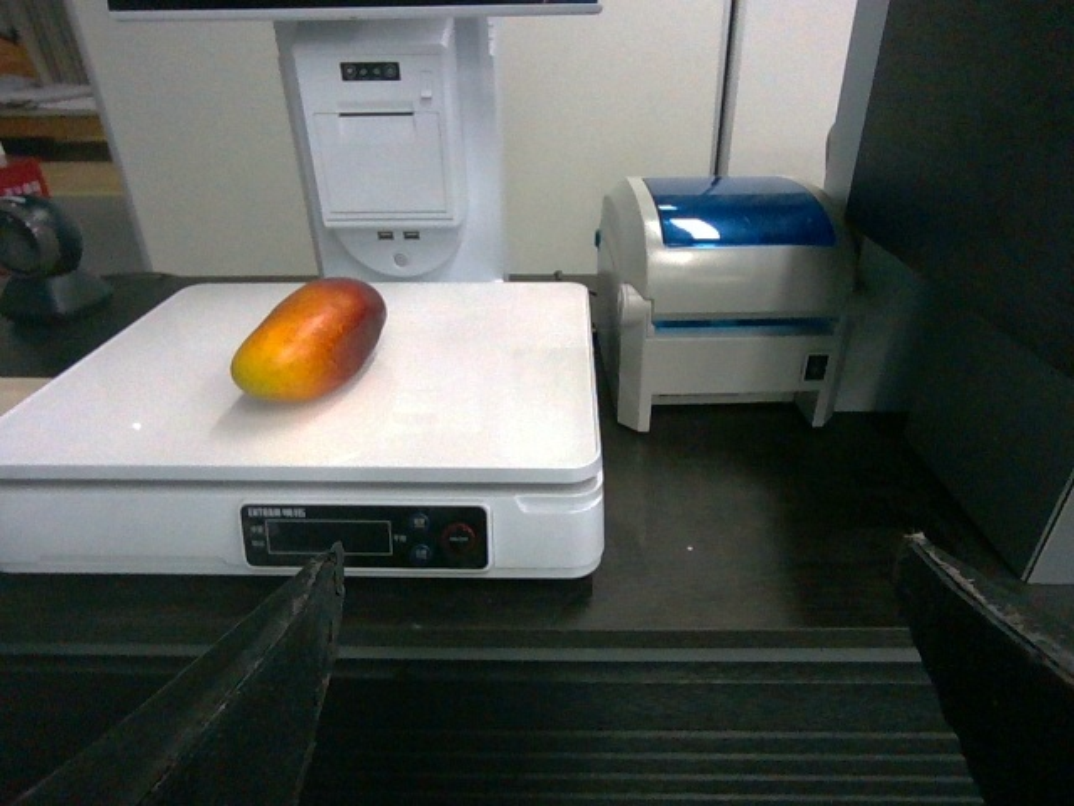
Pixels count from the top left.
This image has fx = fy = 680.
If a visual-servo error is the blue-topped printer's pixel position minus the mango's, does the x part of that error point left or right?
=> Right
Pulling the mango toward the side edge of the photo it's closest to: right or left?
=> Left
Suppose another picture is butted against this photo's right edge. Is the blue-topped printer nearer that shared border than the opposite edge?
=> Yes
